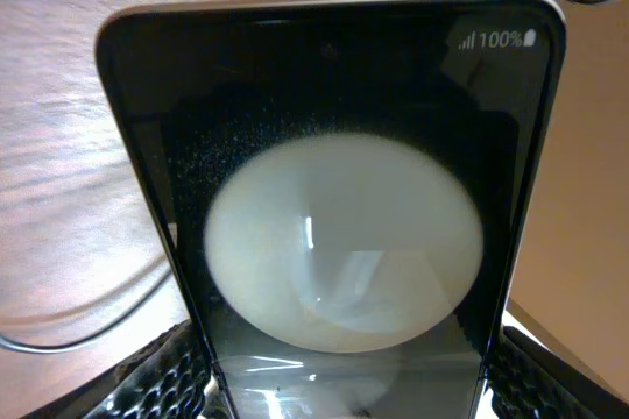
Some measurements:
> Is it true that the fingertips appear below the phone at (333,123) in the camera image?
Yes
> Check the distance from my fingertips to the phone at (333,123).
About 0.058 meters
